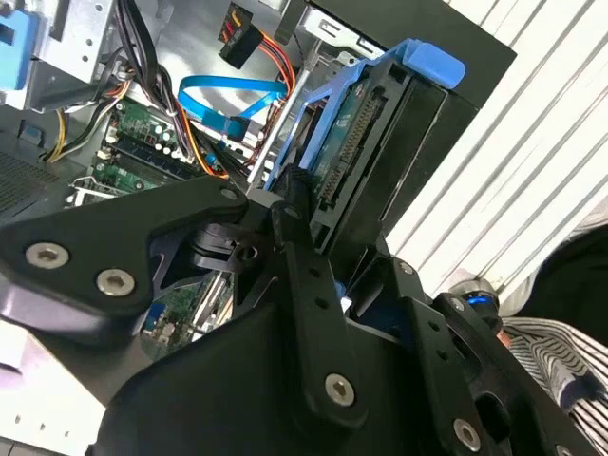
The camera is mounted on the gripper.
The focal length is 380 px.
Q1. Is it the case that the spot at pixel x=480, y=227 is closer to the camera than the spot at pixel x=525, y=53?
A1. no

Q2. Tell me the distance from the camera to the spot at pixel x=24, y=38. Answer in a sentence.
A2. The spot at pixel x=24, y=38 appears at a camera distance of 8.3 inches.

Q3. What's the depth of the spot at pixel x=176, y=209 in this frame? Tell me briefly.
A3. The spot at pixel x=176, y=209 sits 3.6 inches from the camera.

Q4. Could you work out the distance between the spot at pixel x=448, y=319 and the spot at pixel x=525, y=53? Answer in a sentence.
A4. The spot at pixel x=525, y=53 lies at a distance from the spot at pixel x=448, y=319 of about 14.9 inches.

